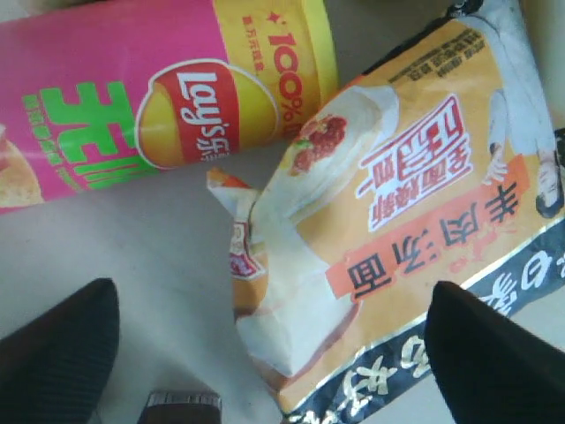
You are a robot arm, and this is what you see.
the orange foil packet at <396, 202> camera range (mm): 147
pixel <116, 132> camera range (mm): 145
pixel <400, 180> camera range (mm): 143
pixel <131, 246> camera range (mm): 204
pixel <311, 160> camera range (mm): 128
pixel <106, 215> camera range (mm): 203
